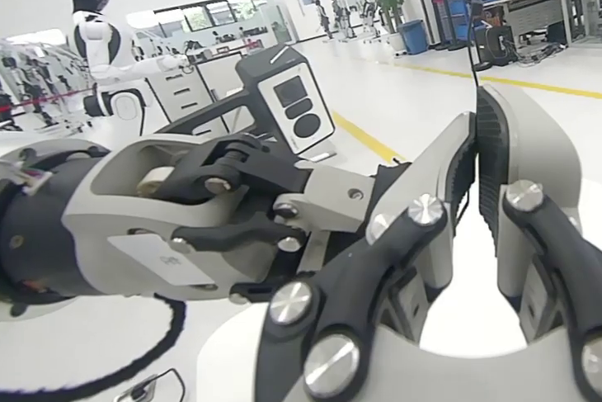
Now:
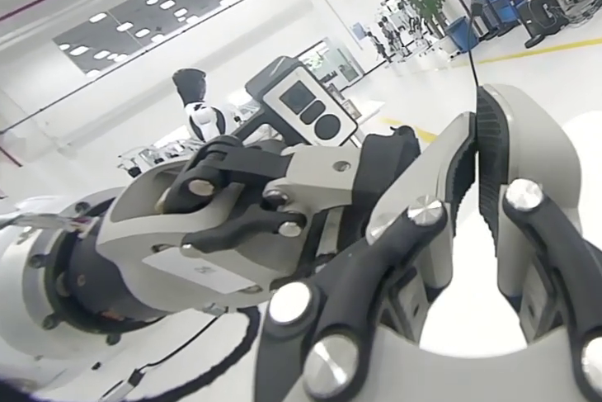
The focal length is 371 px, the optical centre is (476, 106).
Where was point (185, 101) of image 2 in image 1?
[77, 7]
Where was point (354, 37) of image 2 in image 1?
[299, 0]
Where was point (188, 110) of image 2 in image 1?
[77, 17]
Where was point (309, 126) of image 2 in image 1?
[291, 121]
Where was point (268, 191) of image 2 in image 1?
[280, 203]
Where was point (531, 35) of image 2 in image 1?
[480, 60]
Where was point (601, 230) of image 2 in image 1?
hidden
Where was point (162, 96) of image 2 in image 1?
out of view
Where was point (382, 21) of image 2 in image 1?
out of view
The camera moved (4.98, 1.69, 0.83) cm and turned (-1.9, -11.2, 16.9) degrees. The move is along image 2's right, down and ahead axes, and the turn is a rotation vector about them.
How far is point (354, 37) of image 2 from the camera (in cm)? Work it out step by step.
In image 1: (299, 0)
Lens distortion: small
With the camera's turn undone = (299, 0) rotated by (1.9, 11.2, -16.9) degrees = (357, 38)
Parallax in x = 357 - 354 = 3 px, too small to triangulate
Estimated depth ≈ 741.0 cm
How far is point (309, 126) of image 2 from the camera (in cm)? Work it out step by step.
In image 1: (291, 121)
Lens distortion: small
With the camera's turn undone = (291, 121) rotated by (1.9, 11.2, -16.9) degrees = (383, 147)
Parallax in x = 383 - 309 = 74 px
Pixels from centre = 383 - 476 = -93 px
Depth = (focal length · move right - pixels from centre · move ahead) / parallax = (371 · 4.98 - (-93) · 0.83) / 74 = (1847.58 - (-77.19)) / 74 = 1924.77 / 74 = 26.0 cm
